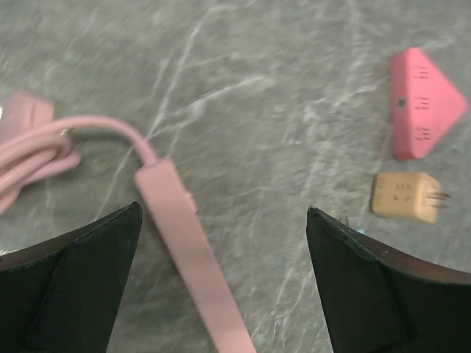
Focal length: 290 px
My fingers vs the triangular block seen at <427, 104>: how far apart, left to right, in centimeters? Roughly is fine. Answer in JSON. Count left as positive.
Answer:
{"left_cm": -27}
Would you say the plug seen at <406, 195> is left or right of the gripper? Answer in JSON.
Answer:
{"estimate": "right"}
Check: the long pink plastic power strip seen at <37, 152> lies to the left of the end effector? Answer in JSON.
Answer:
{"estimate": true}
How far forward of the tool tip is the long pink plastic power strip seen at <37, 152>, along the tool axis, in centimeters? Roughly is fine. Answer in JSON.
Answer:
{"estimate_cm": 3}
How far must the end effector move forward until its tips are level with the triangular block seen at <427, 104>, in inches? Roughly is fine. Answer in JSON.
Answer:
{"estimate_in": 10}
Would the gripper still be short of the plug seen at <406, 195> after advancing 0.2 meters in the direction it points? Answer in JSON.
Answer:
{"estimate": false}
